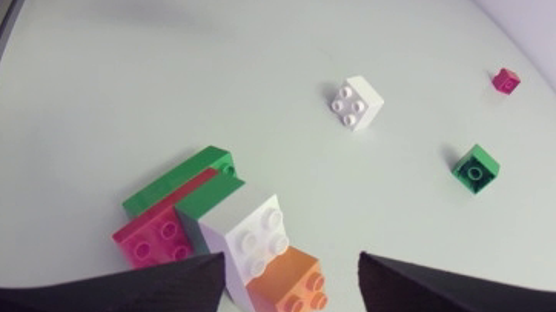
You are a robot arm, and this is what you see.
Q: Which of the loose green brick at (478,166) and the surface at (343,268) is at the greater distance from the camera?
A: The loose green brick at (478,166)
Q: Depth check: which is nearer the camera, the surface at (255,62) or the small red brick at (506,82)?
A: The surface at (255,62)
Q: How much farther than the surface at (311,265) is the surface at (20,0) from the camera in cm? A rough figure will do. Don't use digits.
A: Twelve centimetres
